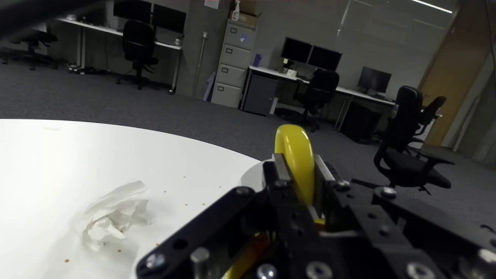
(1) Which of the white tissue or the curved yellow handle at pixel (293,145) would a ball rolled straight from the camera at constant speed take longer to hit, if aimed at each in turn?
Solution: the white tissue
(2) Is the white tissue's center x pixel coordinate less than the curved yellow handle's?
Solution: yes
(3) The arm must reach the curved yellow handle, starting from the white tissue; which direction across the image is that, right or left?
Solution: right
(4) If two balls were rolled at equal speed straight from the camera, one to the curved yellow handle and one to the white tissue, which object would be hit later, the white tissue or the curved yellow handle?
Solution: the white tissue
